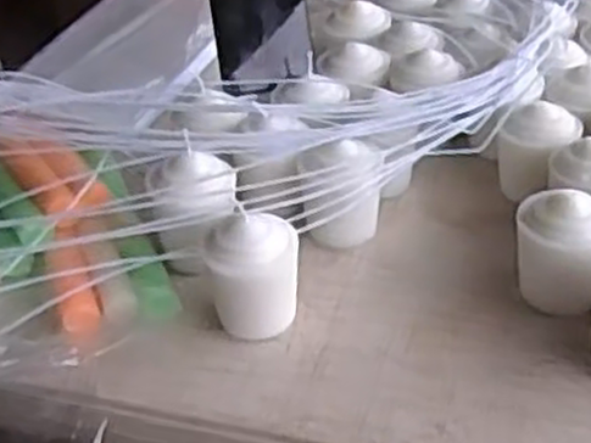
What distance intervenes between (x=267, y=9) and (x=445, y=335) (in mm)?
312

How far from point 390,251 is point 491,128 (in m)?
0.112

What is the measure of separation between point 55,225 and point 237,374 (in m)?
0.166

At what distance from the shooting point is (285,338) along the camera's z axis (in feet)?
1.884

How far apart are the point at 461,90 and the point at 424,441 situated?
26.1 cm

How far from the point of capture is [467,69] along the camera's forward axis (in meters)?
0.708

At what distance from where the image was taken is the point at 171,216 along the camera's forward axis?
1.974 feet

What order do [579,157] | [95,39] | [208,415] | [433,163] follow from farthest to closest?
[95,39] > [433,163] > [579,157] > [208,415]

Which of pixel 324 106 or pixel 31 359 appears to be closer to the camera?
pixel 31 359

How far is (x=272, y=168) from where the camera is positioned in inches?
24.72

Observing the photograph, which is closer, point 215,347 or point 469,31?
point 215,347

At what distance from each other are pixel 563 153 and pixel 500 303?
11.1 cm

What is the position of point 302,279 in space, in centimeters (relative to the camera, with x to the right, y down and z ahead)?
(0.5, 3.8, 61.6)

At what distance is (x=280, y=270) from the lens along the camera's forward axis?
56.1 centimetres

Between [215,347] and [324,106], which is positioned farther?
[324,106]

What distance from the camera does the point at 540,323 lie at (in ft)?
1.879

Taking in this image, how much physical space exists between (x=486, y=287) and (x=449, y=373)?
8.3 centimetres

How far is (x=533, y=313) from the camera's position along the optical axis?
1.907 ft

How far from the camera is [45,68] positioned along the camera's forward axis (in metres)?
0.782

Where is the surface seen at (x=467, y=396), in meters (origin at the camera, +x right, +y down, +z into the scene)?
(0.097, 0.099, 0.533)

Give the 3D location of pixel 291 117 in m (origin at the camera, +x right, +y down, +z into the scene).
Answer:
(-0.003, -0.074, 0.657)

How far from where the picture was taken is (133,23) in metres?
0.830

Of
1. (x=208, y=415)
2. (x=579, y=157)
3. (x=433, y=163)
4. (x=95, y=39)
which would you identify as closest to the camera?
(x=208, y=415)
